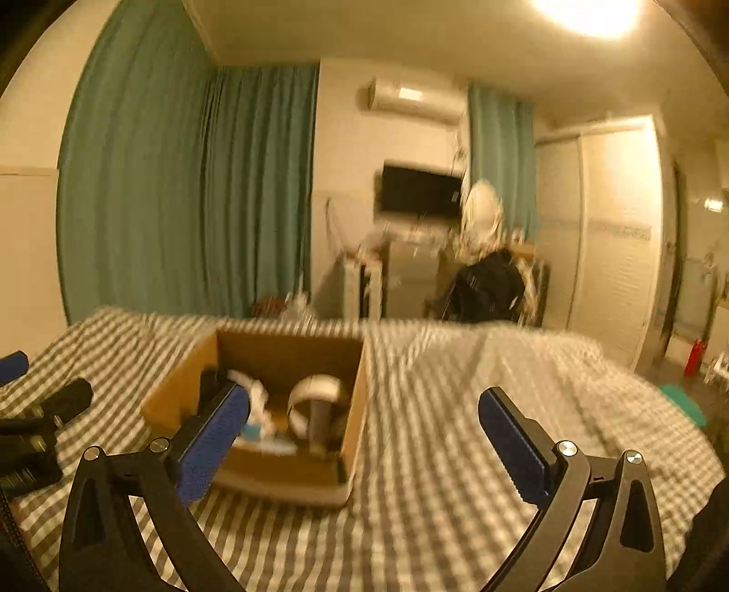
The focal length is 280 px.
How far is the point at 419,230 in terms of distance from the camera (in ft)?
7.61

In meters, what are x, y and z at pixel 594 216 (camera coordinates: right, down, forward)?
(2.003, -0.770, 1.730)

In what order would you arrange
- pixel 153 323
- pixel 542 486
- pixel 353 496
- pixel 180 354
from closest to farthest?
1. pixel 542 486
2. pixel 353 496
3. pixel 180 354
4. pixel 153 323

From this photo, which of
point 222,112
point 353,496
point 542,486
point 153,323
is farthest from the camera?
point 222,112

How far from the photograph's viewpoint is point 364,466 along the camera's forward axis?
0.29 m

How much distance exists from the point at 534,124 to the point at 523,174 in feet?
2.29

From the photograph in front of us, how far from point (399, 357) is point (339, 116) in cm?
230.4

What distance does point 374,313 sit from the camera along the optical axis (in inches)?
78.82

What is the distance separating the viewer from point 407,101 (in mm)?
1894

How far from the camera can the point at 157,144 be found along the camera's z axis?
106.4 cm

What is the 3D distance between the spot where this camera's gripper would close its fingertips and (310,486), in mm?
154

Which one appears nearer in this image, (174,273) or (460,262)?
(174,273)

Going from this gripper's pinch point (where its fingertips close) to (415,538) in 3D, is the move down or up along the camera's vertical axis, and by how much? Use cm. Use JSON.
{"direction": "down", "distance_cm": 15.8}

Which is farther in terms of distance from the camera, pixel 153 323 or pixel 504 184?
pixel 504 184

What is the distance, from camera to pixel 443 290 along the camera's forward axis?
2.15 m

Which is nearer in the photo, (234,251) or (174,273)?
(174,273)

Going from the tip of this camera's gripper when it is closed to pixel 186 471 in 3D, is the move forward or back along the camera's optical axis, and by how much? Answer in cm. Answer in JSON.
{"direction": "back", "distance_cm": 7.1}

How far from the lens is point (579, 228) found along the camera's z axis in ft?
6.29

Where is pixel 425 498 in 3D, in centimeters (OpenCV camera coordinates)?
(5.9, 18.3, 21.7)

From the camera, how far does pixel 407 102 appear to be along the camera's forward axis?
190.2 cm

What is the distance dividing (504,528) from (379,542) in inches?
4.20

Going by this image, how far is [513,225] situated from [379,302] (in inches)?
65.34

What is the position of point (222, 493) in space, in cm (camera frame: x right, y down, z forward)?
(-16.0, 21.3, 23.6)

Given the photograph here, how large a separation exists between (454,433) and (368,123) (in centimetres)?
245.3

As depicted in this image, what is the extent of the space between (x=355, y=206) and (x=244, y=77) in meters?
1.66

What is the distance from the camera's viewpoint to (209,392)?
30.9 cm

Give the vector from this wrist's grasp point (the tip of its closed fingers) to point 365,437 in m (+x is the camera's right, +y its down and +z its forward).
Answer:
(0.002, 0.130, 0.199)
